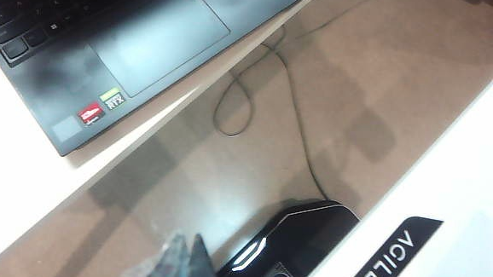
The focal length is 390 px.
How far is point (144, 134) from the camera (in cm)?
36.3
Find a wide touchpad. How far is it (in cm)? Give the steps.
Pixel: (153, 39)
Endpoints: (105, 65), (202, 1)
Apparent size = sqrt((202 - 105)^2 + (65 - 1)^2) = 116 px
Physical size: about 11.8 cm
Distance = focal length * physical size / apparent size = 390 * 11.8 / 116 = 39.7 cm
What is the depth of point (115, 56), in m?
0.369
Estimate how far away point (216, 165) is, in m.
1.109
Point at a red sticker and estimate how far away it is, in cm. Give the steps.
Pixel: (92, 113)
Endpoints: (82, 120), (100, 107)
Apparent size = sqrt((100 - 82)^2 + (120 - 107)^2) = 22 px
Physical size: about 2.0 cm
Distance = focal length * physical size / apparent size = 390 * 2.0 / 22 = 35.5 cm
